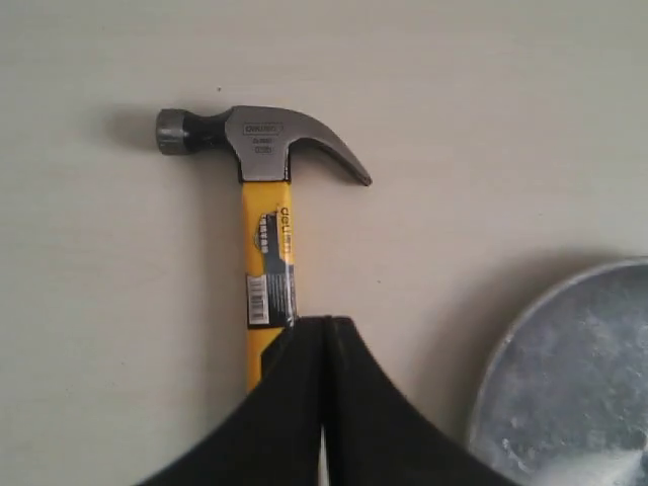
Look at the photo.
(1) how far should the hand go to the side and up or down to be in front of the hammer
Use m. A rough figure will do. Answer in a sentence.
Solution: To center the hammer on the tool axis, the gripper moves 0.03 meters left and 0.03 meters up.
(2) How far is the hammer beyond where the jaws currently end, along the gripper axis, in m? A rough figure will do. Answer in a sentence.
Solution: The hammer lies ahead of the gripper tips, along the gripper axis, by 0.14 meters.
